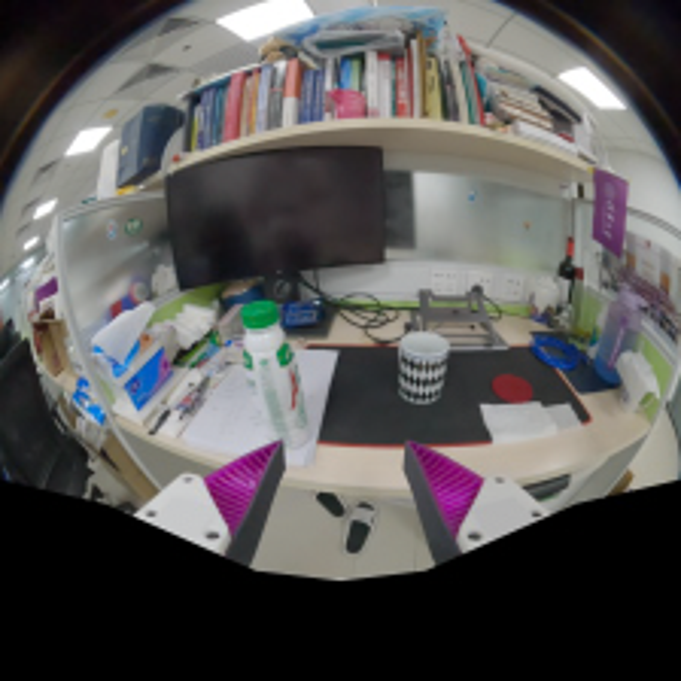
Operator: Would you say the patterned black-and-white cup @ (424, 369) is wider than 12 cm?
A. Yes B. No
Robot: B.
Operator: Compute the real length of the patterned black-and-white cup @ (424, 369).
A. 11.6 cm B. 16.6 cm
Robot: A.
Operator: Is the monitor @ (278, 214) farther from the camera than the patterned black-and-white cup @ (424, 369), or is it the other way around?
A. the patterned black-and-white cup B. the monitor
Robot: B.
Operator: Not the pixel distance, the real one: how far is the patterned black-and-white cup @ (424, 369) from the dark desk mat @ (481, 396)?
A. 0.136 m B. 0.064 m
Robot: A.
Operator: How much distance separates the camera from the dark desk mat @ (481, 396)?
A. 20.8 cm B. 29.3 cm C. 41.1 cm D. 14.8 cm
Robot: C.
